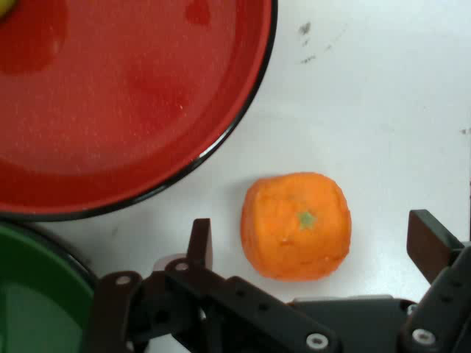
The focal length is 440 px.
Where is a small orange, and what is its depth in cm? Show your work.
Pixel: (296, 220)
Edge pixels: (241, 226), (350, 226)
Span in the image = 350 − 241 = 109 px
True span ≈ 5.7 cm
Distance from the camera = focal length × true span ÷ span in the image = 440 × 5.7 ÷ 109 = 23.0 cm
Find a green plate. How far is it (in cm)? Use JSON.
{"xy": [46, 287], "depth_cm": 23.8}
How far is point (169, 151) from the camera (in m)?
0.249
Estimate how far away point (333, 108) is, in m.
0.270
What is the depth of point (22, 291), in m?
0.243
